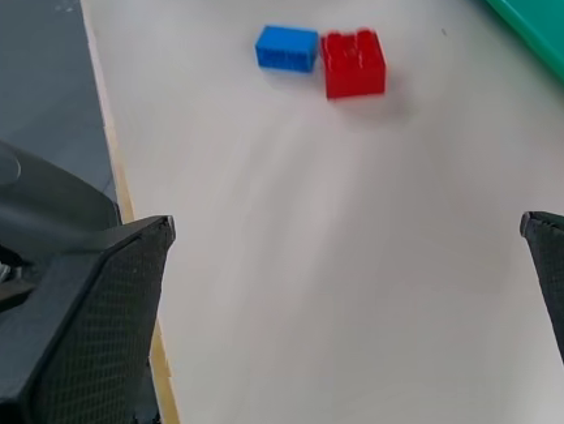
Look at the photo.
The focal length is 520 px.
How far is the spot at pixel 364,128 from where the picture was taken? Answer in m. Tell me briefly.

Along the camera's viewing axis, the spot at pixel 364,128 is 0.255 meters out.

How far is the spot at pixel 330,75 from where the picture was taken? Answer in m. Tell me briefly.

Along the camera's viewing axis, the spot at pixel 330,75 is 0.252 meters out.

How far is the spot at pixel 175,317 from where the picture was taken? Answer in m. Tell me briefly.

Along the camera's viewing axis, the spot at pixel 175,317 is 0.213 meters out.

How far is the spot at pixel 343,165 from where the picture was taken? Answer in m. Tell me briefly.

Along the camera's viewing axis, the spot at pixel 343,165 is 0.245 meters out.

